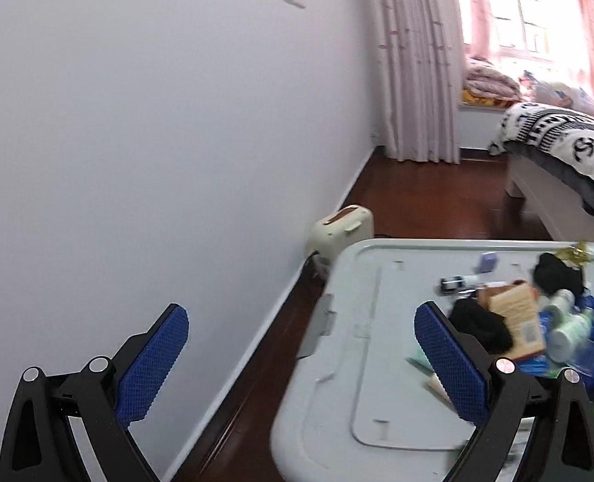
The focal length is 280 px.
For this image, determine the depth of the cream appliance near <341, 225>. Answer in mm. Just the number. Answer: 896
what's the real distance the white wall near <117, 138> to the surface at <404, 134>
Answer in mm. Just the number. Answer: 2054
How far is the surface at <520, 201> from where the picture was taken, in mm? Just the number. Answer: 1304
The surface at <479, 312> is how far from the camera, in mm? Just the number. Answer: 308
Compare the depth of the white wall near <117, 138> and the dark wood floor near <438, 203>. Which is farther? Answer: dark wood floor
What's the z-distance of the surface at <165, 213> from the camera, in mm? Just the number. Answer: 455
